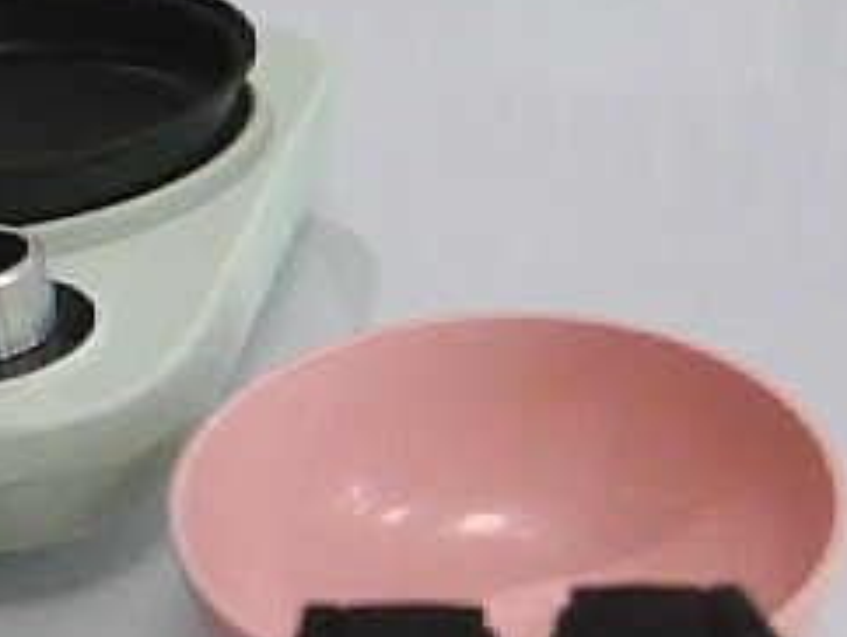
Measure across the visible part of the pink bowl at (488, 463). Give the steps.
Actual span ≈ 13.0 cm
Opposite edges: (173, 509), (841, 509)
Span in the image = 841 − 173 = 668 px
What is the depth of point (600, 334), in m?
0.396
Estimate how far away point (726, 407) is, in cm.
37.9
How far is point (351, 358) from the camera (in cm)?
38.6
